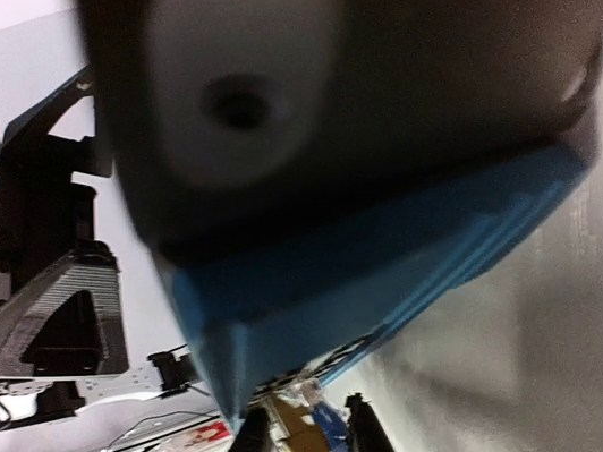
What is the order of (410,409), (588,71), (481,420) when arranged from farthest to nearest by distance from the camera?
(410,409) > (481,420) > (588,71)

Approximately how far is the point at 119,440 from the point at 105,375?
93.4 centimetres

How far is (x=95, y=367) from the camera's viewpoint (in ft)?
0.466

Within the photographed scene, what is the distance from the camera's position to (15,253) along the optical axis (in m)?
0.155

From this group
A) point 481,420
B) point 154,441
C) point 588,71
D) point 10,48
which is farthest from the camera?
point 154,441

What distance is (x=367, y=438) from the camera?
0.244ft

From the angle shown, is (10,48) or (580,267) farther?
(10,48)

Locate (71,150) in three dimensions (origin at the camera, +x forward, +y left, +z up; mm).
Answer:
(180, 122, 40)

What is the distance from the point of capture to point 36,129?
156mm

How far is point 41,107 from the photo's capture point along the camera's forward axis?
14.8 cm

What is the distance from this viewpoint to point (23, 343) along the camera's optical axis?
110mm

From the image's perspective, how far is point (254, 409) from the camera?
0.290 ft

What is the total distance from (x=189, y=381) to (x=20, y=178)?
63.2 centimetres

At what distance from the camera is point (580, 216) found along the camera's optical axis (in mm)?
37

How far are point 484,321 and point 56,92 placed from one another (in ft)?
0.599

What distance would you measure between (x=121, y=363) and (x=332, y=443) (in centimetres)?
10.0

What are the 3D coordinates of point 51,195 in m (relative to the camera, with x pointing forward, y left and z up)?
(0.186, 0.139, 0.017)

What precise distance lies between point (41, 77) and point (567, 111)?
0.940 meters

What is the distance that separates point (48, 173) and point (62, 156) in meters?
0.017

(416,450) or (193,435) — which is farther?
(193,435)

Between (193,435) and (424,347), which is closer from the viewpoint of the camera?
(424,347)

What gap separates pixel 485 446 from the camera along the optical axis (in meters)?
0.064

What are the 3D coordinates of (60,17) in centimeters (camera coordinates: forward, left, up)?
(67.9, 54.8, 47.0)
